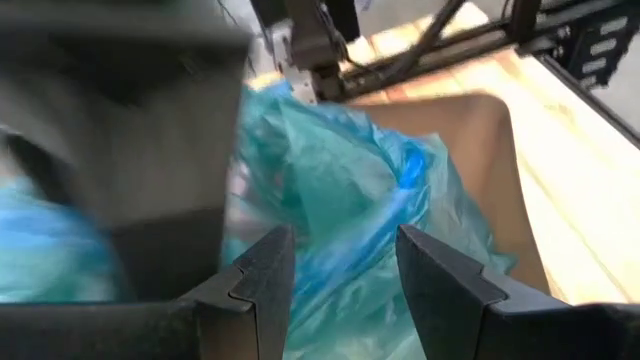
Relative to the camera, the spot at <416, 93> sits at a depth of 61.0 centimeters.
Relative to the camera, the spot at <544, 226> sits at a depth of 40.7 centimeters.
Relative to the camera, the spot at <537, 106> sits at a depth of 52.0 centimeters.
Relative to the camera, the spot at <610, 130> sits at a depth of 46.1 centimeters.
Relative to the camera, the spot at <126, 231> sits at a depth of 6.9 centimeters.
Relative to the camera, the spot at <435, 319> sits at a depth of 7.9 centimeters.
